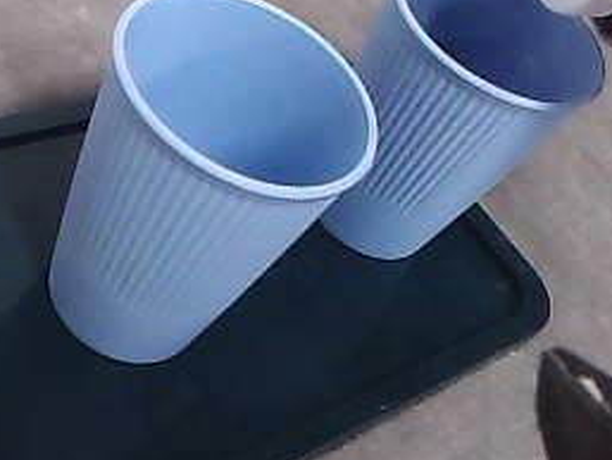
**Question:** The surface at 425,373 is how far from the surface at 89,403?
**Answer:** 134 mm

**Question:** The surface at 48,325 is how far from the surface at 577,29?
**Answer:** 216 mm

**Question:** The surface at 120,253 is how far from the surface at 301,439?
**Answer:** 99 mm

**Question:** At what distance from the camera does the surface at 86,377 appear?
**Answer:** 355 mm

**Question:** What's the range from the camera to the surface at 48,325?
**Answer:** 360 mm

**Question:** The surface at 120,253 or the surface at 577,29: which one is farther away from the camera?
**Answer:** the surface at 577,29

